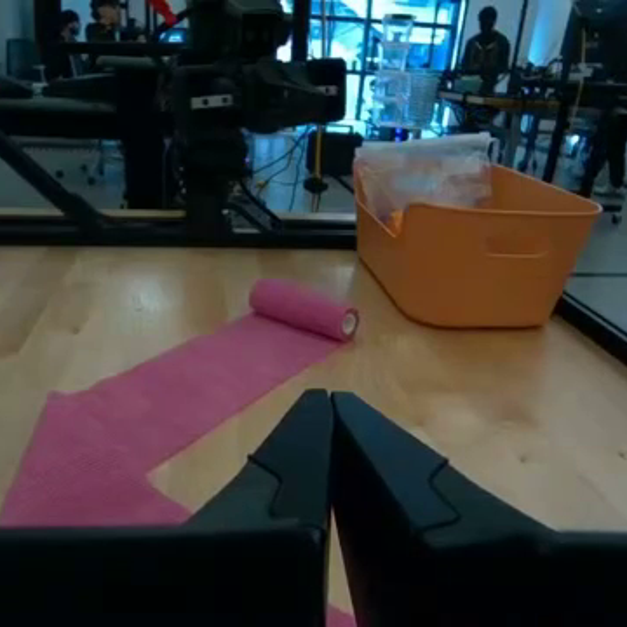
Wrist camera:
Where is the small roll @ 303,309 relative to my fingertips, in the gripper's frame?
right: 1.5 cm, then down: 11.6 cm, then forward: 38.1 cm
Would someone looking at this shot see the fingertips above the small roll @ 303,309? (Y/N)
N
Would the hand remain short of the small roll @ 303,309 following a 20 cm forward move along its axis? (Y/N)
Y
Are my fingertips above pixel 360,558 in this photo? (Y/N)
Y
